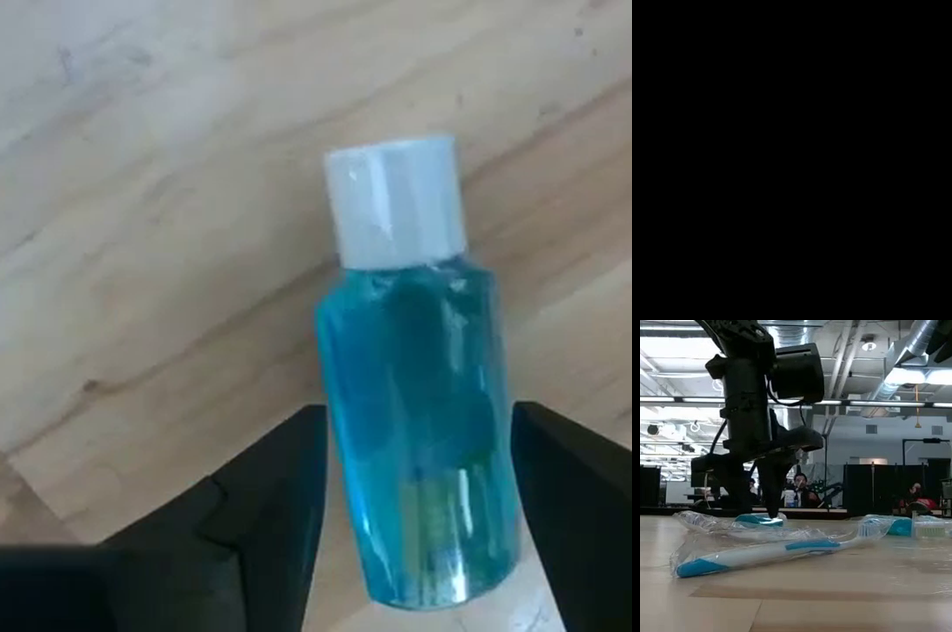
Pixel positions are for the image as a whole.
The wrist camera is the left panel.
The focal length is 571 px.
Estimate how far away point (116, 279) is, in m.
0.108
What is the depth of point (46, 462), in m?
0.116
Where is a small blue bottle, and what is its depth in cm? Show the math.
Position in the image: (415, 404)
Endpoints: (325, 386), (504, 364)
Size in the image = √((504 − 325)² + (386 − 364)²) = 180 px
Actual size ≈ 3.4 cm
Distance = focal length × actual size ÷ size in the image = 571 × 3.4 ÷ 180 = 10.8 cm
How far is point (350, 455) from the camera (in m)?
0.106
